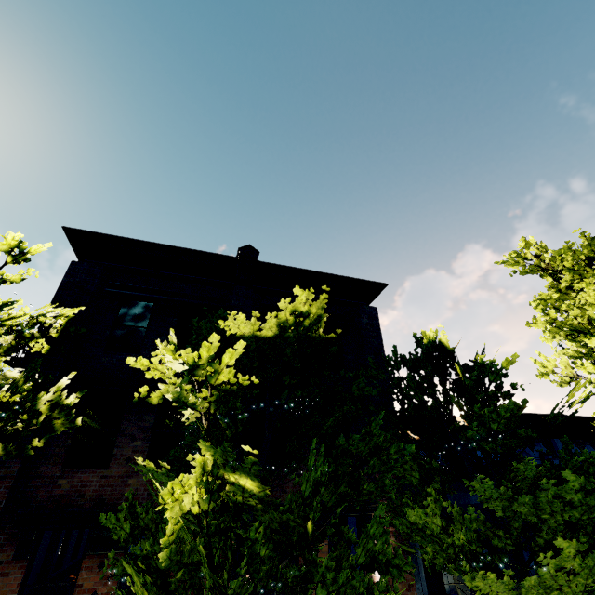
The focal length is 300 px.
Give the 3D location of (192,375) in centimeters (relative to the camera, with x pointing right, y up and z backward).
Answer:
(-140, -104, -397)

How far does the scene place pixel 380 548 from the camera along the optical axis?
159 inches

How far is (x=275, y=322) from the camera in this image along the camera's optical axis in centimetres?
600

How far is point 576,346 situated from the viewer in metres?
12.4

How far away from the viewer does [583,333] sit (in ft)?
37.6

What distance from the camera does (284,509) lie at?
4.18m

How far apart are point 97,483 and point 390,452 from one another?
23.3ft

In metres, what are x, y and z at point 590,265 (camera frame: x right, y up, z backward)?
(11.51, 1.26, -11.67)

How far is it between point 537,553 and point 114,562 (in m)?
7.62

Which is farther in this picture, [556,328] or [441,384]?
[556,328]

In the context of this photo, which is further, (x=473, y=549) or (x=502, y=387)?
(x=502, y=387)

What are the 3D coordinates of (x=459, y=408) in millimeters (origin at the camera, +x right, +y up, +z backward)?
(3845, -2633, -7051)

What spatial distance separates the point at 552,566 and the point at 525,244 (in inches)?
507

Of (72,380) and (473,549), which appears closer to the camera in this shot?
(473,549)

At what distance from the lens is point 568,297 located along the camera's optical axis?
1220 cm

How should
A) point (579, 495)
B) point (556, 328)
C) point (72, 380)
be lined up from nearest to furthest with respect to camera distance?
point (579, 495), point (72, 380), point (556, 328)

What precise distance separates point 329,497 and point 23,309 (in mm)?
7781

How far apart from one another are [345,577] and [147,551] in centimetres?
327

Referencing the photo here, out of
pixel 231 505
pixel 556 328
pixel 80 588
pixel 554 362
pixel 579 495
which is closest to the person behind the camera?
pixel 231 505

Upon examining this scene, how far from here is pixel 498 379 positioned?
6.27 m

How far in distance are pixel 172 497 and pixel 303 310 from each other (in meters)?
3.80

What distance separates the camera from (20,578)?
20.0ft

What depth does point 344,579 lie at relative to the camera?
3.97 metres
